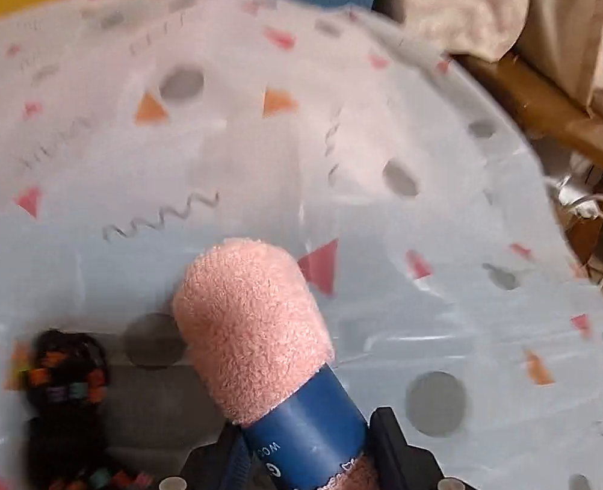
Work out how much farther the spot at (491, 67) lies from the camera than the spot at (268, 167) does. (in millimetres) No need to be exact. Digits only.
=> 324
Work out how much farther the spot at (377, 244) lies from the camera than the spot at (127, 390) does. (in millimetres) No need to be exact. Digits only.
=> 46
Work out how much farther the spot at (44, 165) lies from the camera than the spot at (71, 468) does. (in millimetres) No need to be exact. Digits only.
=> 108
